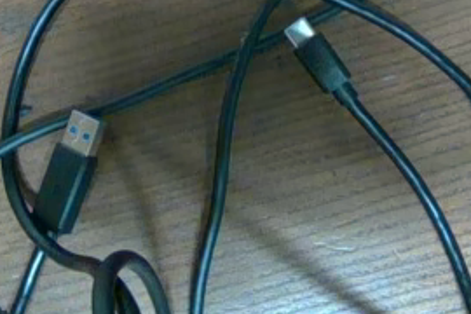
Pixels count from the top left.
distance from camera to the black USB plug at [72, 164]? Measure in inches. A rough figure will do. It's about 7 inches away.
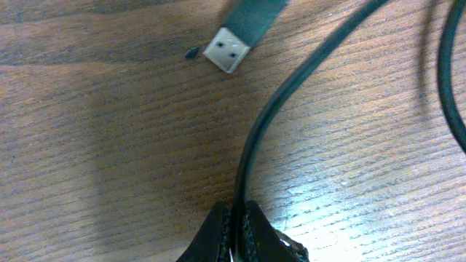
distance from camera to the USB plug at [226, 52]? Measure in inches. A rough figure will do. It's about 4 inches away.
